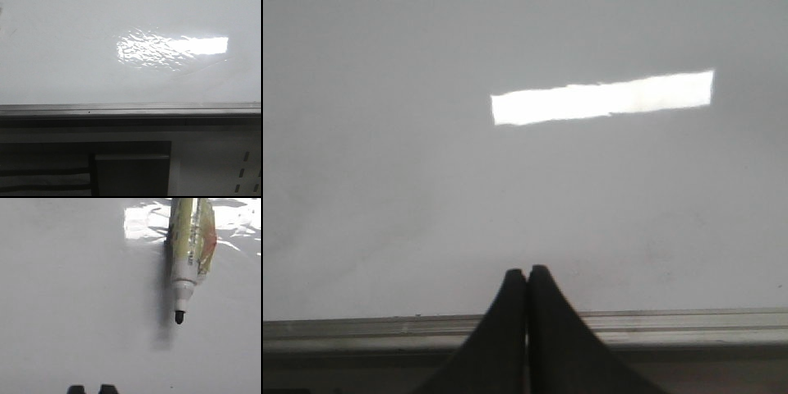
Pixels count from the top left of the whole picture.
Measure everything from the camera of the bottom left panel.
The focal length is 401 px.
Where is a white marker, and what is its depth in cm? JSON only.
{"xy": [189, 227], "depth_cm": 24.3}
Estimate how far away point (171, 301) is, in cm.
25.8
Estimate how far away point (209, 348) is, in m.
0.25
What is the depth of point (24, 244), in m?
0.27
